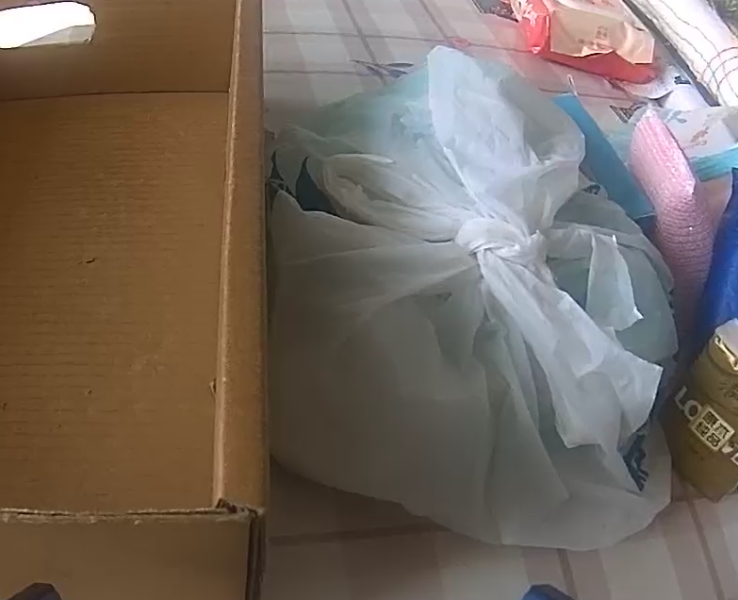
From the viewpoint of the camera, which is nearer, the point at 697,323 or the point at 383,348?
the point at 383,348

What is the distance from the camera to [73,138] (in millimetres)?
419

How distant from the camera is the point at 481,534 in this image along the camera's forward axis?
270 millimetres

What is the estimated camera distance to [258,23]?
1.023 ft

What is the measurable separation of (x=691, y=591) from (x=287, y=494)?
7.48 inches

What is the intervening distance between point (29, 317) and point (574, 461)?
10.19 inches

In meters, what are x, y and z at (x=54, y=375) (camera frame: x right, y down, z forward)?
(-0.143, 0.031, 0.297)

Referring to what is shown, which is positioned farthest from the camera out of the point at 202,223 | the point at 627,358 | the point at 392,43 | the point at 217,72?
the point at 392,43

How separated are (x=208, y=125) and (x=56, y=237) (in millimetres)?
136

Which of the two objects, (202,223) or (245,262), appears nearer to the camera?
(245,262)

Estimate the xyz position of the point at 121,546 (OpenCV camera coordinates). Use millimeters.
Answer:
(-58, 57, 150)

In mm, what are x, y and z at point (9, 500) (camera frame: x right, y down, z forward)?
(-146, 78, 252)

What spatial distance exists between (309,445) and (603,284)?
132 millimetres

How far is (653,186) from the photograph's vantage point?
340 mm

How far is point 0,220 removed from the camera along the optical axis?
0.361 metres

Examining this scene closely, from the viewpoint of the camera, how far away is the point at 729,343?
28.1cm

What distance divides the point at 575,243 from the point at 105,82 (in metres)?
0.339

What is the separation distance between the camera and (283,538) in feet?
0.868

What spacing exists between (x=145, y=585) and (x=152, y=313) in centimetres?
18.1

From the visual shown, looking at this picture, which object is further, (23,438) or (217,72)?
(217,72)

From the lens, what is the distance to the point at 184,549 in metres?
0.155

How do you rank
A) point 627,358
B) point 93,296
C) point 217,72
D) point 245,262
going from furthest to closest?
point 217,72 → point 93,296 → point 627,358 → point 245,262

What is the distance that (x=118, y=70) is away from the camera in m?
0.446
